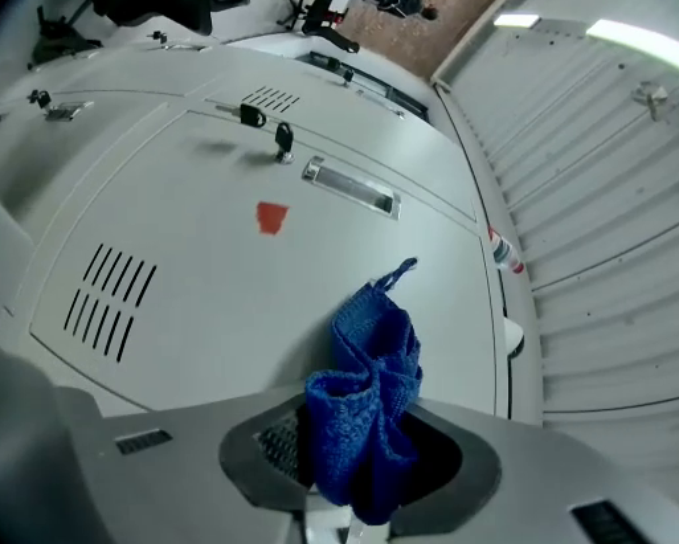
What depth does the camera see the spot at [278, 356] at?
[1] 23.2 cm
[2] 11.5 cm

[2]

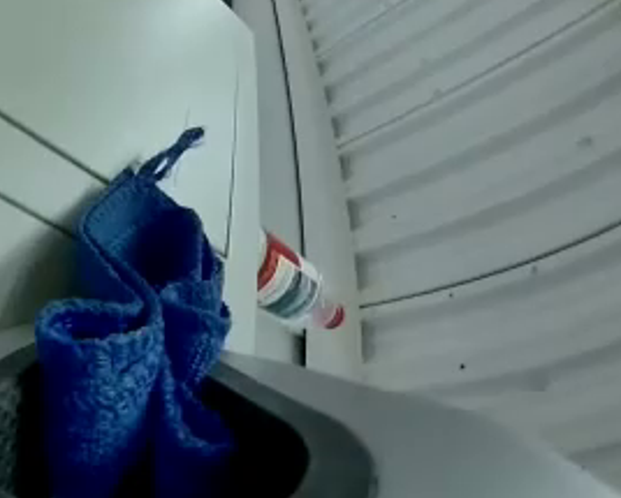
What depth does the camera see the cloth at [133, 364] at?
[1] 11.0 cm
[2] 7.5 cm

[2]

